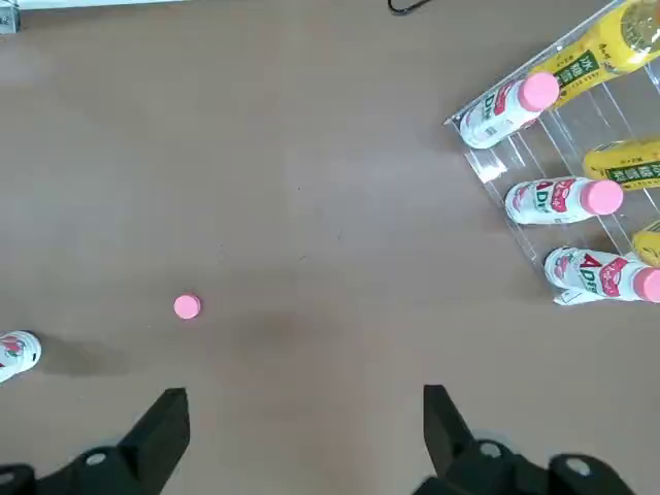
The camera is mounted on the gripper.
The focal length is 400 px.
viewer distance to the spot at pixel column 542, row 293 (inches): 25
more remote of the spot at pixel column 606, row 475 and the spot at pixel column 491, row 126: spot at pixel column 491, row 126
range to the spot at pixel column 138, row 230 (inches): 26
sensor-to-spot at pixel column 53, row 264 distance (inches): 26
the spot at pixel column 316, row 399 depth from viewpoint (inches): 26
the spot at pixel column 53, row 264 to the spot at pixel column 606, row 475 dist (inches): 30
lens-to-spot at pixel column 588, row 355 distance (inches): 26
